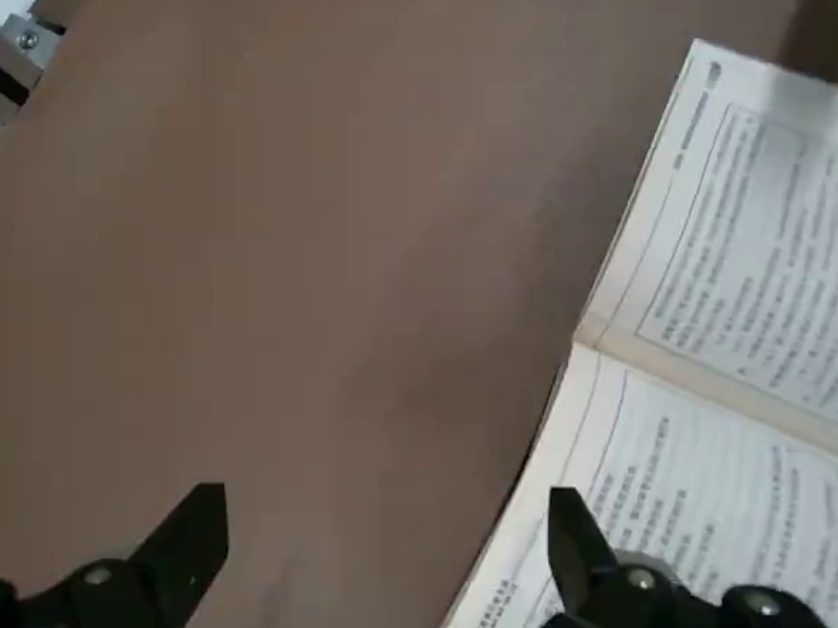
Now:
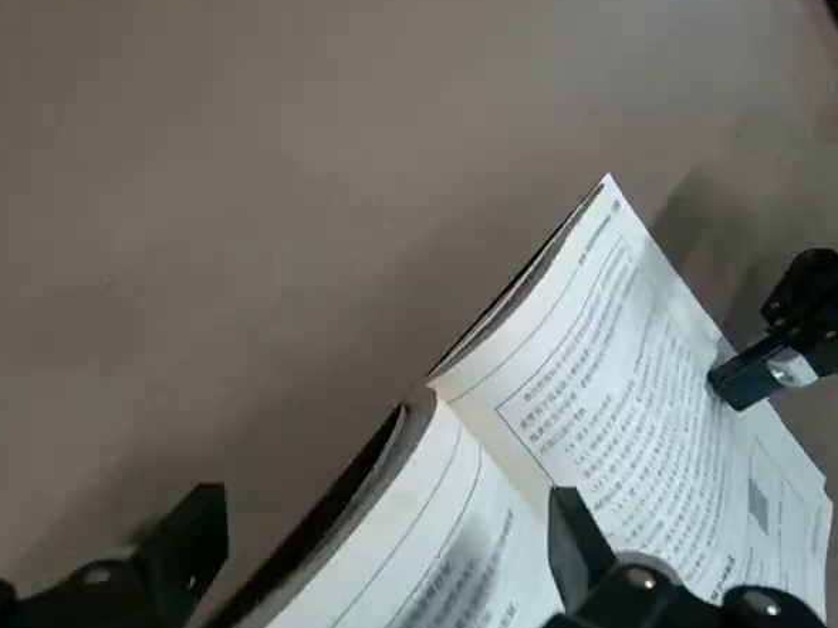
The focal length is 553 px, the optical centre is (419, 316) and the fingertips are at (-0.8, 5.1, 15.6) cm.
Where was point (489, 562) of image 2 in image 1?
[647, 464]
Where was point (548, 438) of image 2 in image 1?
[696, 338]
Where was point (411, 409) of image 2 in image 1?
[561, 364]
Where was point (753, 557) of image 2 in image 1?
out of view
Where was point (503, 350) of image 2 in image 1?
[617, 289]
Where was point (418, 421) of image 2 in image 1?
[562, 374]
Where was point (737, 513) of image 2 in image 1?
out of view
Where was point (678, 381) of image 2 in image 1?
out of view
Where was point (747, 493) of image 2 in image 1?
out of view
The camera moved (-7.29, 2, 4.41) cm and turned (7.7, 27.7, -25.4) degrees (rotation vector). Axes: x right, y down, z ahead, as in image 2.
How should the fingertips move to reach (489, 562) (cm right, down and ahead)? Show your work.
Match in image 1: (647, 464)
Lens distortion: small
With the camera's turn undone = (647, 464) rotated by (-7.7, -27.7, 25.4) degrees = (279, 564)
Disparity in x = 279 - 489 = -210 px
Pixels from centre = 279 - 419 = -140 px
Depth = (focal length * move right - pixels from centre * move ahead) / disparity = (553 * (-7.29) - (-140) * 4.41) / (-210) = (-4031.37 - (-617.4)) / (-210) = -3413.97 / (-210) = 16.3 cm
Right of the camera = (x - centre x) * depth / focal length = (489 - 419) * 16.3 / 553 = 2.1 cm
Down from the camera = (y - centre y) * depth / focal length = (562 - 316) * 16.3 / 553 = 7.3 cm
From the fingertips = (right, down, depth) - fingertips = (2.1, 7.3, 16.3) - (-0.8, 5.1, 15.6) = (2.9, 2.2, 0.7) cm
Between the fingers? no
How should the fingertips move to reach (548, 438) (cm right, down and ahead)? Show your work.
Match in image 1: (696, 338)
Lens distortion: small
With the camera's turn undone = (696, 338) rotated by (-7.7, -27.7, 25.4) degrees = (370, 459)
Disparity in x = 370 - 548 = -178 px
Pixels from centre = 370 - 419 = -49 px
Depth = (focal length * move right - pixels from centre * move ahead) / disparity = (553 * (-7.29) - (-49) * 4.41) / (-178) = (-4031.37 - (-216.09)) / (-178) = -3815.28 / (-178) = 21.4 cm
Right of the camera = (x - centre x) * depth / focal length = (548 - 419) * 21.4 / 553 = 5.0 cm
Down from the camera = (y - centre y) * depth / focal length = (438 - 316) * 21.4 / 553 = 4.7 cm
From the fingertips = (right, down, depth) - fingertips = (5.0, 4.7, 21.4) - (-0.8, 5.1, 15.6) = (5.8, -0.4, 5.8) cm
Between the fingers? no
